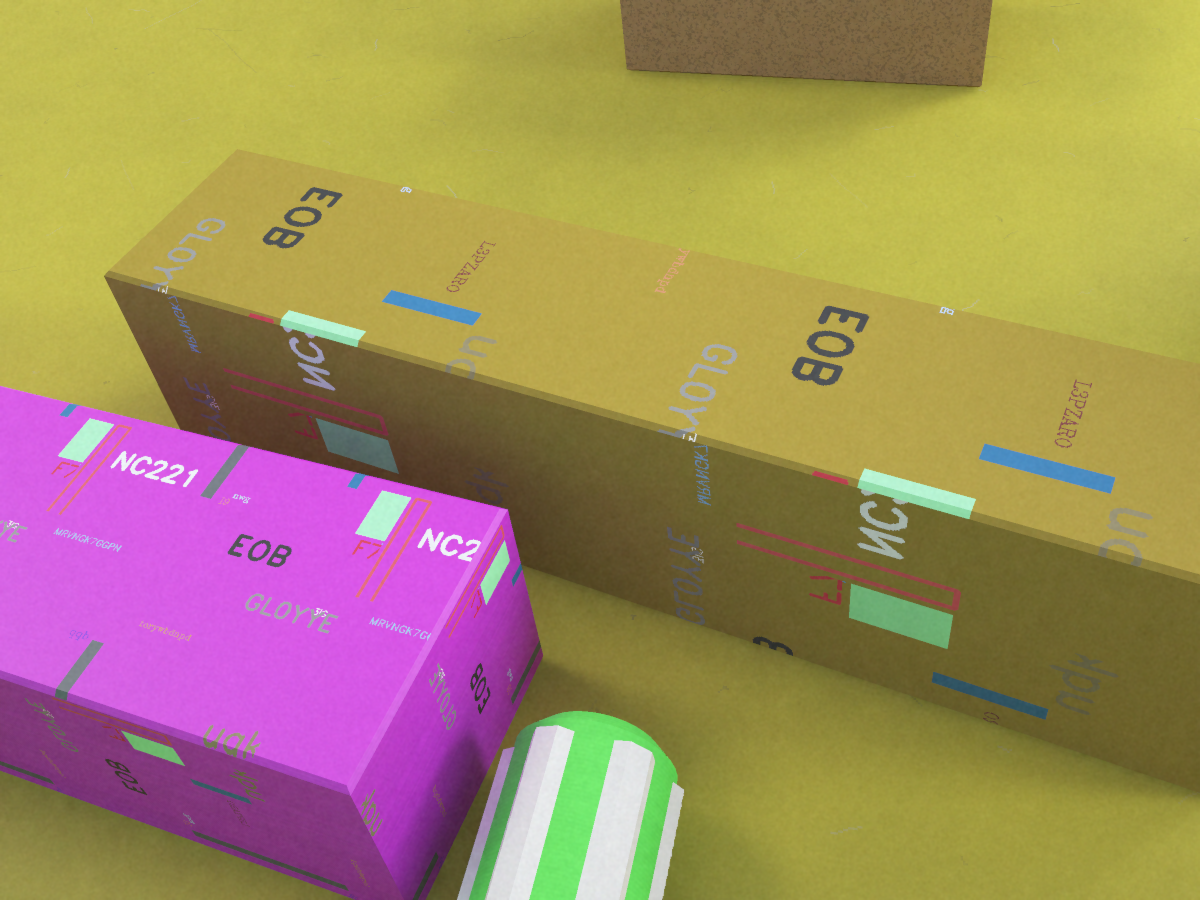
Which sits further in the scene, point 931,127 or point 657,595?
point 931,127

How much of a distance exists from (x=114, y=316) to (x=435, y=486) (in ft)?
0.36

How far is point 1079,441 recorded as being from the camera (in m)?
0.17

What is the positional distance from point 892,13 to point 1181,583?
0.615ft

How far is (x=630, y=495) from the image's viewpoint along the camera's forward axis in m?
0.20

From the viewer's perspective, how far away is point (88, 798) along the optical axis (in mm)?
204

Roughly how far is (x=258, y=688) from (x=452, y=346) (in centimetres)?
6.0

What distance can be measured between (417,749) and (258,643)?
2.6 centimetres

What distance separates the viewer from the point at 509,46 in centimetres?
35.0

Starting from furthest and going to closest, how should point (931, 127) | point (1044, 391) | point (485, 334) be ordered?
1. point (931, 127)
2. point (485, 334)
3. point (1044, 391)

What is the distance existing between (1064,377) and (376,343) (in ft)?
0.34

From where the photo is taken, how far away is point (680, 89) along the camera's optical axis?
32.7 cm

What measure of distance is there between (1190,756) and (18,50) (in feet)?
1.16

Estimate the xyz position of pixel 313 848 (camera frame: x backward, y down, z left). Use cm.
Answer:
(-18.0, 5.5, 4.0)

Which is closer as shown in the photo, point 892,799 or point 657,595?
point 892,799

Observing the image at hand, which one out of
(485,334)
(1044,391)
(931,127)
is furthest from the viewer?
(931,127)

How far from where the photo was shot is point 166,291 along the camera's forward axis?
218 millimetres

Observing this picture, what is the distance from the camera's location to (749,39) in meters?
0.32

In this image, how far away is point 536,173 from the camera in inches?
12.18

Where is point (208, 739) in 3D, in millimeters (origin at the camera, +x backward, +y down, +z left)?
(-166, 37, 50)

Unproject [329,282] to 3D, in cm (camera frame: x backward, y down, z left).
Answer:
(-21.4, -2.8, 4.5)

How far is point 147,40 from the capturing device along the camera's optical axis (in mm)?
372
